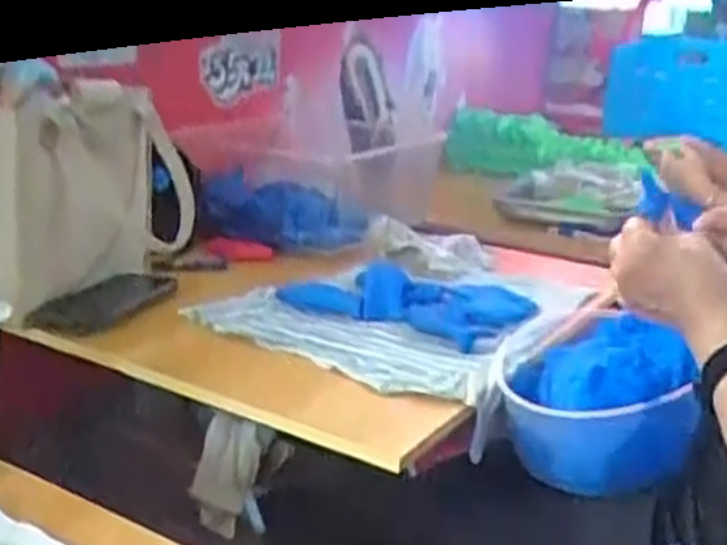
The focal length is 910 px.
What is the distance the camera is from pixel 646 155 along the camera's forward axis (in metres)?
1.587

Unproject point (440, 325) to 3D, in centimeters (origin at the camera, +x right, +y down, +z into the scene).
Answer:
(8.0, 5.5, 94.1)

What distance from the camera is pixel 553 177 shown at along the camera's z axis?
1788 millimetres

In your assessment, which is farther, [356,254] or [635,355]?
[356,254]

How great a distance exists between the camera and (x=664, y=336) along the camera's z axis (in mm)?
815

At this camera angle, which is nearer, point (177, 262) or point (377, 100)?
point (177, 262)

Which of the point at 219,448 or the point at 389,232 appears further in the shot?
the point at 389,232

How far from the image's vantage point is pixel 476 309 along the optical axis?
0.965 m

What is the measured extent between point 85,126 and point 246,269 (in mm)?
315

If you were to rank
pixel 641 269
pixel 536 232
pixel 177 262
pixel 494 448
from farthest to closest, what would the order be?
1. pixel 536 232
2. pixel 177 262
3. pixel 494 448
4. pixel 641 269

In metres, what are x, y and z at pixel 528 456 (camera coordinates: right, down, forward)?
(0.147, 0.164, 0.811)

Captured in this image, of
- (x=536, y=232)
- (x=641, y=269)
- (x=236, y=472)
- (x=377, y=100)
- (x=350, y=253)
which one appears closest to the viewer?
(x=641, y=269)

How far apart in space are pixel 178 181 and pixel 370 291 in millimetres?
261

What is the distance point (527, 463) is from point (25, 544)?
1.397 feet

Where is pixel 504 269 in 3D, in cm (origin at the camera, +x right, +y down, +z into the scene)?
(18.0, -0.4, 115.8)

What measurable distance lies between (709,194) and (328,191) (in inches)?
23.50

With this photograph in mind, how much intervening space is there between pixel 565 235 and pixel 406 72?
19.00 inches

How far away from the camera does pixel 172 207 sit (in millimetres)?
1059

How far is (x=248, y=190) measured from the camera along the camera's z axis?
131.6cm

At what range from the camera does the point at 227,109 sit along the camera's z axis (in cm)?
133.8

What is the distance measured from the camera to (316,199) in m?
1.273

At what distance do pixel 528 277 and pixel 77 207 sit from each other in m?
0.535

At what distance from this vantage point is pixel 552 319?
947 mm
